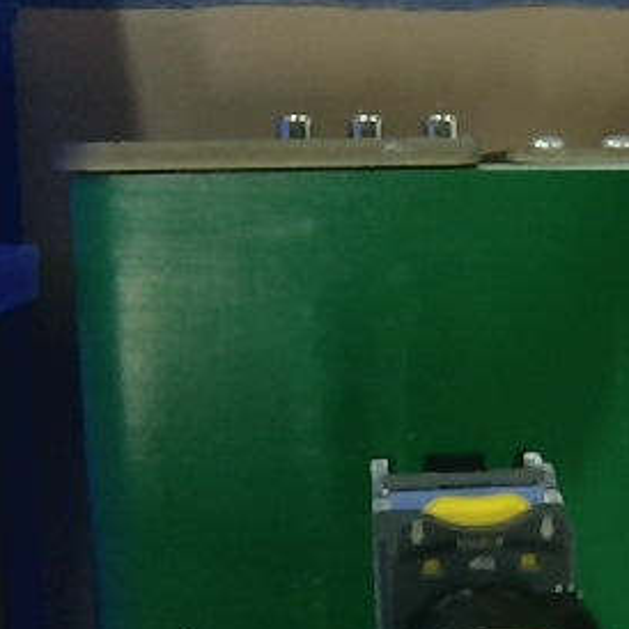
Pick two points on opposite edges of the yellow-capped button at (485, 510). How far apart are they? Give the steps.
True span ≈ 1.4 cm
Endpoints: (425, 510), (529, 510)
Span in pixels = 529 − 425 = 104 px
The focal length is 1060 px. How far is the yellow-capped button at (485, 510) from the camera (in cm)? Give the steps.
Depth = focal length × true span ÷ span in pixels = 1060 × 1.4 ÷ 104 = 14.3 cm
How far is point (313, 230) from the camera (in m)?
0.204
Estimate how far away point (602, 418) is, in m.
0.214
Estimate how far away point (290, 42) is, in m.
0.269
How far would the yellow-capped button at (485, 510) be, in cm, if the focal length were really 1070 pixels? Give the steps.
Depth = focal length × true span ÷ span in pixels = 1070 × 1.4 ÷ 104 = 14.4 cm
